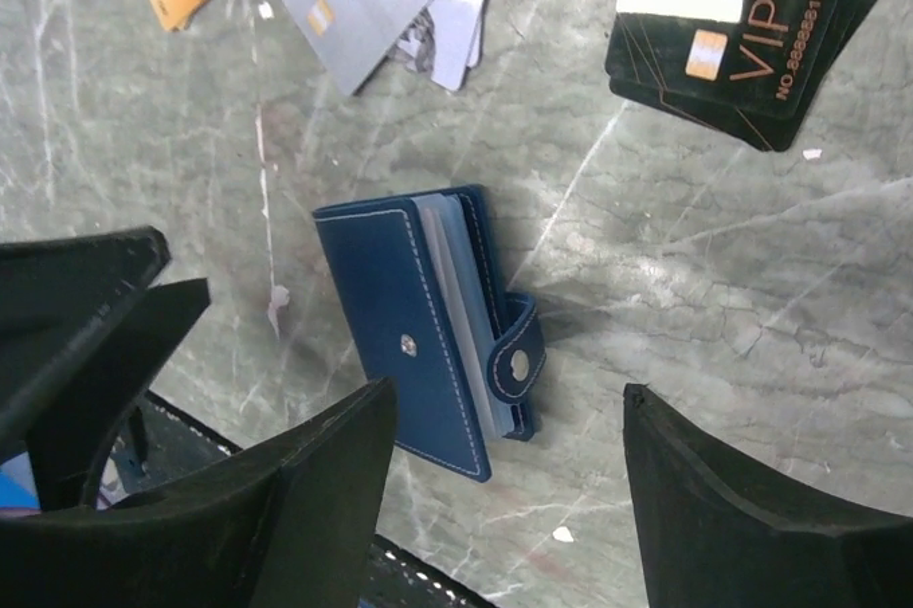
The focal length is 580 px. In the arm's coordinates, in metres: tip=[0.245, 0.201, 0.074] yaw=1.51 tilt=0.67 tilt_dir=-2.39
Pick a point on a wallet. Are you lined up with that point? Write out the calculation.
Wallet: at (445, 332)
Where the gripper would land, going straight down: (607, 305)
Gap right in the image ≈ -0.042 m
Gap up in the image ≈ -0.006 m
Image right, in the arm's axes = (cos(yaw), sin(yaw)) = (cos(1.51), sin(1.51)) = (0.061, 0.998)
Image up, in the arm's axes = (-sin(yaw), cos(yaw)) = (-0.998, 0.061)
Move = gap right × image right + gap up × image up = -0.042 × (0.061, 0.998) + (-0.006) × (-0.998, 0.061) = (0.003, -0.042) m
Target = tip + move = (0.245, 0.201) + (0.003, -0.042) = (0.248, 0.159) m
Distance to move = √(0.003² + (-0.042)²) = 0.042 m
Lined up (within 0.02 m)? 0.042 ≥ 0.02, so no
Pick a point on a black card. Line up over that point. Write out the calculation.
Black card: at (737, 63)
Where the gripper would land, going straight down: (607, 305)
Gap right in the image ≈ 0.033 m
Gap up in the image ≈ 0.076 m
Image right, in the arm's axes = (cos(yaw), sin(yaw)) = (cos(1.51), sin(1.51)) = (0.061, 0.998)
Image up, in the arm's axes = (-sin(yaw), cos(yaw)) = (-0.998, 0.061)
Move = gap right × image right + gap up × image up = 0.033 × (0.061, 0.998) + 0.076 × (-0.998, 0.061) = (-0.074, 0.038) m
Target = tip + move = (0.245, 0.201) + (-0.074, 0.038) = (0.171, 0.239) m
Distance to move = √((-0.074)² + 0.038²) = 0.083 m
Already lined up (within 0.02 m)? 0.083 ≥ 0.02, so no
